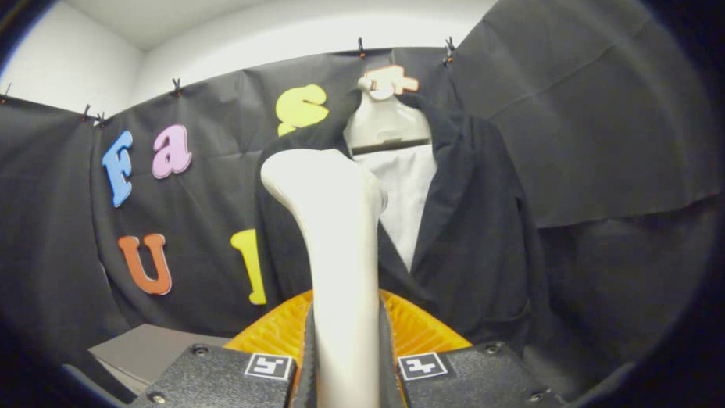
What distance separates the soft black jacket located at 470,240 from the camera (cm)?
33.7 cm
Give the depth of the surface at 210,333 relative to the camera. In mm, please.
742 mm
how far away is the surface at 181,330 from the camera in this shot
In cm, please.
72.3 cm
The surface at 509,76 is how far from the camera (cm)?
56.0 cm
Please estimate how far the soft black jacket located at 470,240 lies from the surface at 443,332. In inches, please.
10.8 in
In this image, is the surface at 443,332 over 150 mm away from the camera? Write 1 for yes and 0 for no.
0
